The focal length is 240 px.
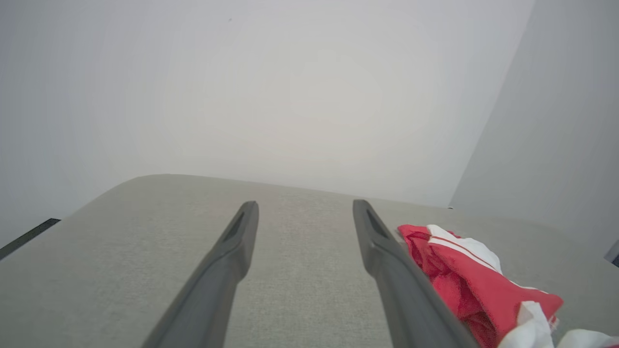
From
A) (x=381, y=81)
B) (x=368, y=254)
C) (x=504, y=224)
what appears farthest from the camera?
(x=381, y=81)

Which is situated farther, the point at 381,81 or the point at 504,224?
the point at 381,81

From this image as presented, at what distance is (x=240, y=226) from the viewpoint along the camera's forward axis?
0.085 metres

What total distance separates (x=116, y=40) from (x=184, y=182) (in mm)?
425

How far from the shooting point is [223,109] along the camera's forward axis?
0.651 m

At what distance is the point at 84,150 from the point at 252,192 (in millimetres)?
609

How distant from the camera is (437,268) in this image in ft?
0.966

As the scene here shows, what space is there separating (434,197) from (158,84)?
2.953ft

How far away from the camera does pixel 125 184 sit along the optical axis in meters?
0.459

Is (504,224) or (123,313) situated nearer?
(123,313)

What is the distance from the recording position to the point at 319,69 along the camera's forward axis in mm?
619

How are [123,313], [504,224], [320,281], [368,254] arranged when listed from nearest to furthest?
1. [368,254]
2. [123,313]
3. [320,281]
4. [504,224]

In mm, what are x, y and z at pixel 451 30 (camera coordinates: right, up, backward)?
(375, 356, -598)

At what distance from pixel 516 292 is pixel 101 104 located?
3.091 ft

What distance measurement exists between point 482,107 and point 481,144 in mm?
124

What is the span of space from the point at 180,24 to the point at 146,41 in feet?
0.321

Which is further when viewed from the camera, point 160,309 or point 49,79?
point 49,79

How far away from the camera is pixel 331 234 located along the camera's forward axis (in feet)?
1.209

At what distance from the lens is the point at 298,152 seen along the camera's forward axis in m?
0.706

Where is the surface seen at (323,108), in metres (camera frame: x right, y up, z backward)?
(0.044, 0.163, -0.660)

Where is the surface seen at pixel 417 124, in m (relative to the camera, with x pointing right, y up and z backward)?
(0.321, 0.125, -0.690)

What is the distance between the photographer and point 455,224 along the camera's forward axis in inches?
18.48

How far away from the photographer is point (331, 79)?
0.630m
